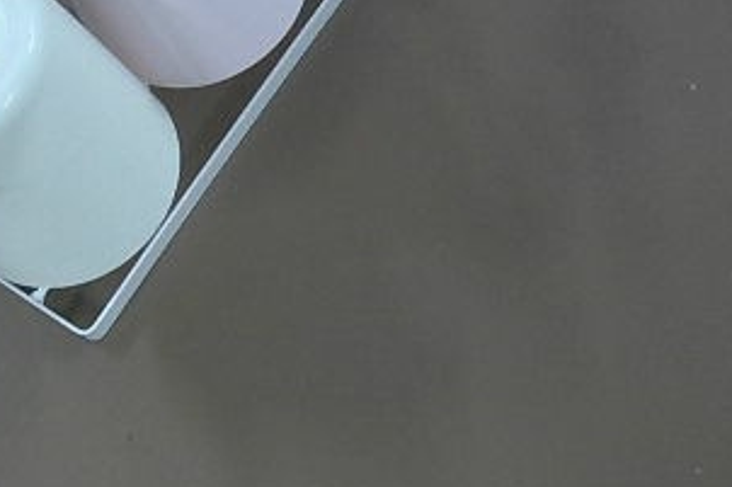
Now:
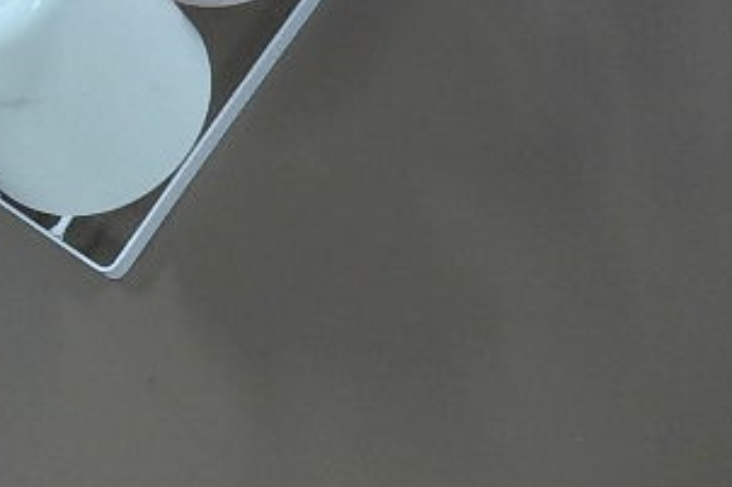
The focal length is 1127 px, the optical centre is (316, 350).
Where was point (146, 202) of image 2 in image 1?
[121, 272]
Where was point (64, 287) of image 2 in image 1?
[45, 348]
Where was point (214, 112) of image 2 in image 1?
[185, 184]
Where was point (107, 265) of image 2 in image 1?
[86, 328]
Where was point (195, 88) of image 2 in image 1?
[165, 165]
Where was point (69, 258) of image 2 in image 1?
[49, 320]
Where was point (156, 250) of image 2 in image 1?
[134, 312]
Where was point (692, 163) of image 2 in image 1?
[647, 224]
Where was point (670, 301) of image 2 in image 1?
[628, 358]
